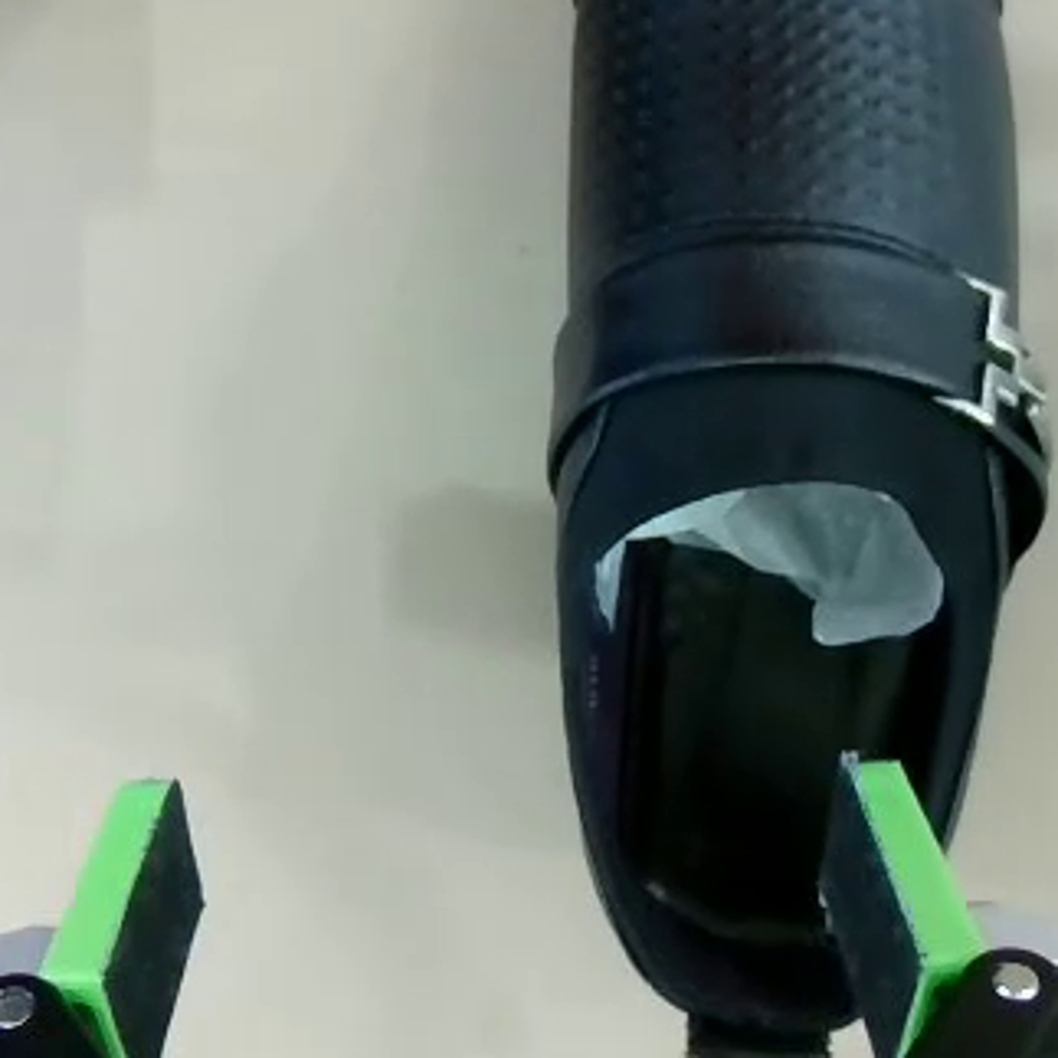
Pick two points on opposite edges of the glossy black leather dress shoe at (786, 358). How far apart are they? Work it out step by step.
Real size ~ 7.4 cm
Endpoints: (558, 358), (1026, 358)
Size in the image = 1026 - 558 = 468 px
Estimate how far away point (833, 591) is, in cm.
18.2
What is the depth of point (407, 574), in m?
0.28
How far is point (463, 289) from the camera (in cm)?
26.3
